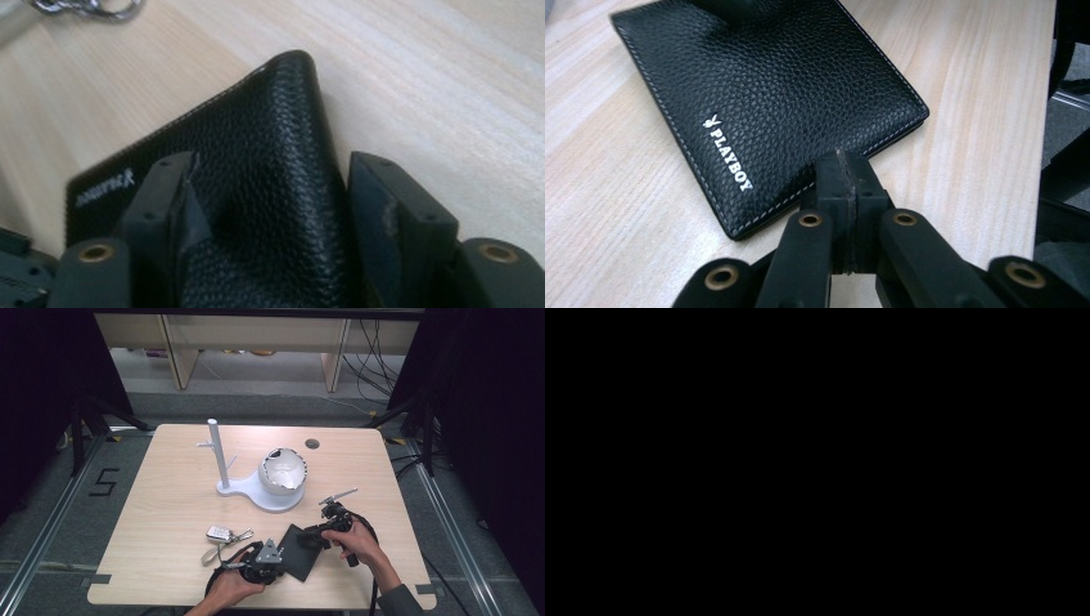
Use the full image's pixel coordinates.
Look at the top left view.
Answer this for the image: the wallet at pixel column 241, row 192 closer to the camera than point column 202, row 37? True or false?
True
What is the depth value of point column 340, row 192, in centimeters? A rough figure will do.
The camera is 10 cm from point column 340, row 192.
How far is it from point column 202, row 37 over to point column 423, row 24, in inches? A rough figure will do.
It comes to 3 in.
